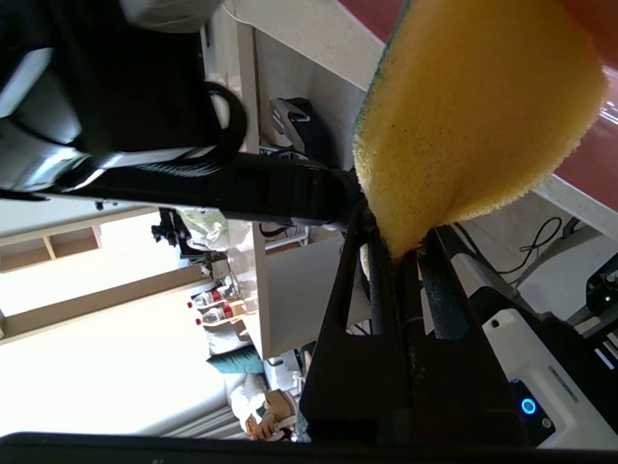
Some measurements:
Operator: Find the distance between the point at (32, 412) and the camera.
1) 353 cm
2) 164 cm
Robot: 1
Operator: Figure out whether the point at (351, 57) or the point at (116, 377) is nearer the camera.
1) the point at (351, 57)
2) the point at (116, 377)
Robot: 1
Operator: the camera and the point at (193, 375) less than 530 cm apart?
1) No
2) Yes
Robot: 2
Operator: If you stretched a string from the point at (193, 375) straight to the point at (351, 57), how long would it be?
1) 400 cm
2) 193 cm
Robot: 1
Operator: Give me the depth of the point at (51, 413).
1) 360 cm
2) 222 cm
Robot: 1
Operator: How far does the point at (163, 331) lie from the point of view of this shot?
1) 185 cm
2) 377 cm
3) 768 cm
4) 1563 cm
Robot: 2
